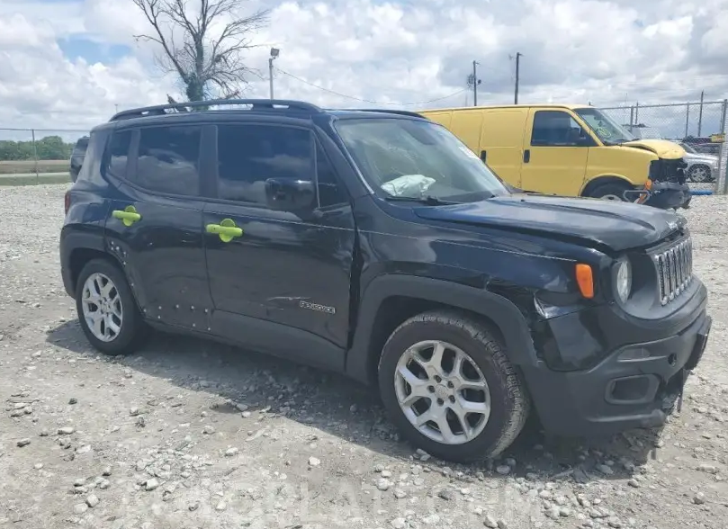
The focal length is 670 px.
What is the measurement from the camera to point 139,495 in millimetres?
3245

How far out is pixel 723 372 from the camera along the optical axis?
4.71 metres

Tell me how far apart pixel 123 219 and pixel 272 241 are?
151cm

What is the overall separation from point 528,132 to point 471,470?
8412 millimetres

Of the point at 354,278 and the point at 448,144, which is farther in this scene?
the point at 448,144

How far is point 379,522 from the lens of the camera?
3013mm

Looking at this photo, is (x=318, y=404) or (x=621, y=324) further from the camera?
(x=318, y=404)

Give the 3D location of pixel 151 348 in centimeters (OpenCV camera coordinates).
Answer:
(-173, 69, 542)

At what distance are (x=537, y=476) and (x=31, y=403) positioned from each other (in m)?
3.23

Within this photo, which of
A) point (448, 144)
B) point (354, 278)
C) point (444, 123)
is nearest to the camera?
point (354, 278)

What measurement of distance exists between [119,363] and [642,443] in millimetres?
3710

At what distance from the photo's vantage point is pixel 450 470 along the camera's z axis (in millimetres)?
3434

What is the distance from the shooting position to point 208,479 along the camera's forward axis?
11.1 feet

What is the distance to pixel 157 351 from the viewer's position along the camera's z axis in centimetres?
537

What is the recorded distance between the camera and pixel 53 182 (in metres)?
26.5

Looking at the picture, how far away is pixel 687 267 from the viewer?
3907 mm

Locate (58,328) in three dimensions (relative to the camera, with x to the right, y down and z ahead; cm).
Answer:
(-277, 58, 602)

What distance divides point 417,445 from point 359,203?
1.36 m

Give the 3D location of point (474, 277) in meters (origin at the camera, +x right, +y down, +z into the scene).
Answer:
(0.54, 0.06, 3.29)

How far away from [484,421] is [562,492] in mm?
491

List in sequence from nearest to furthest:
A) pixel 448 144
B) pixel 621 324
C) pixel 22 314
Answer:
pixel 621 324, pixel 448 144, pixel 22 314

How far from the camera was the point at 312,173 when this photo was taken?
4.00m

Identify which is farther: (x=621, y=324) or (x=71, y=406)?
(x=71, y=406)
